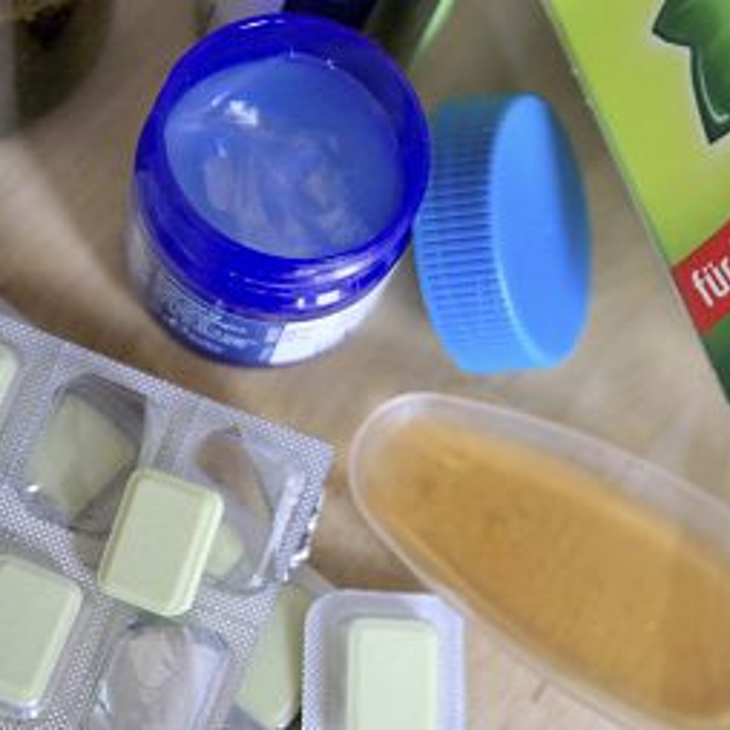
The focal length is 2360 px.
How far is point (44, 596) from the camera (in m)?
0.361
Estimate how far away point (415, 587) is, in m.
0.396
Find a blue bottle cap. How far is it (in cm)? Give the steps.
Position in the image: (504, 237)
Opposite edges: (498, 96), (510, 369)
Size in the image = sqrt((510 - 498)^2 + (369 - 96)^2) = 273 px
True size: about 4.5 cm
Distance from the camera = focal length * true size / size in the image = 2360 * 4.5 / 273 = 38.9 cm
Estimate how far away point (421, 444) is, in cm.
40.4
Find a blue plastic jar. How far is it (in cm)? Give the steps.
Position in the image: (248, 274)
Opposite edges: (219, 357), (329, 21)
Size in the image = sqrt((329 - 219)^2 + (357 - 21)^2) = 354 px
True size: about 5.5 cm
Distance from the camera = focal length * true size / size in the image = 2360 * 5.5 / 354 = 36.7 cm
